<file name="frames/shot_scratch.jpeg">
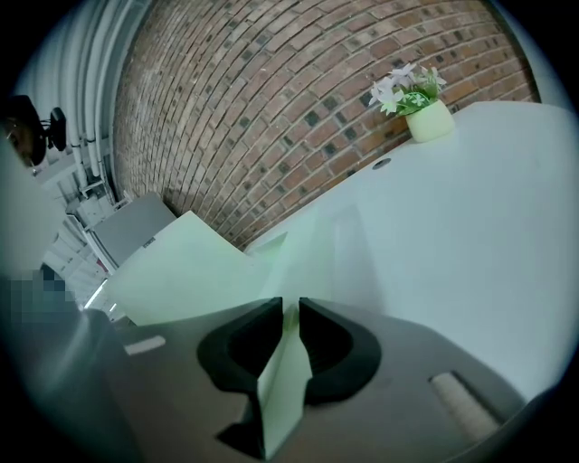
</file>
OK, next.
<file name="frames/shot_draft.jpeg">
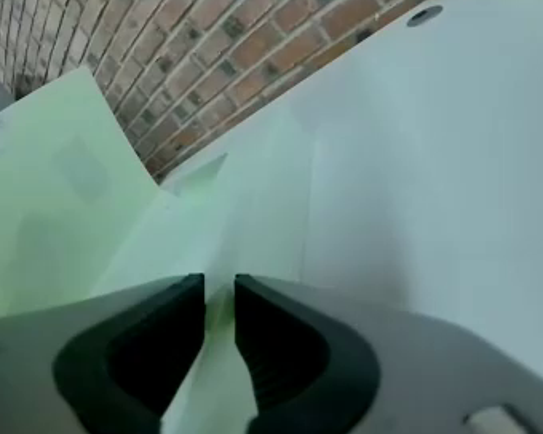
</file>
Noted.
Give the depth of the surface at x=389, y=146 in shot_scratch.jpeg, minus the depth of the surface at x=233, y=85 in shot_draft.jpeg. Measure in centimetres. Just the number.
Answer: -12.7
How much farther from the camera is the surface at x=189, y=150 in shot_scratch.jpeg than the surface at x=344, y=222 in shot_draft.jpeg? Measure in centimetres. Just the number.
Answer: 37.2
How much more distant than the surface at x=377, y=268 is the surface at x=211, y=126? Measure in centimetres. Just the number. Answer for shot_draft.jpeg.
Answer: 43.6
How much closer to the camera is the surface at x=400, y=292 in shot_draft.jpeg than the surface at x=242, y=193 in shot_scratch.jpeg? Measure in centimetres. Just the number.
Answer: 50.1
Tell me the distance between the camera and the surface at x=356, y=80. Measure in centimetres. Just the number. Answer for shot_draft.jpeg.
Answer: 28.9
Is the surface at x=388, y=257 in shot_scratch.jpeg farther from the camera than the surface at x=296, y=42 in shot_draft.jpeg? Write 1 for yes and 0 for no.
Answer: 0
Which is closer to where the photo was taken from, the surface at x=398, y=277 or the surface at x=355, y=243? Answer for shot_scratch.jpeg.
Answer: surface at x=398, y=277
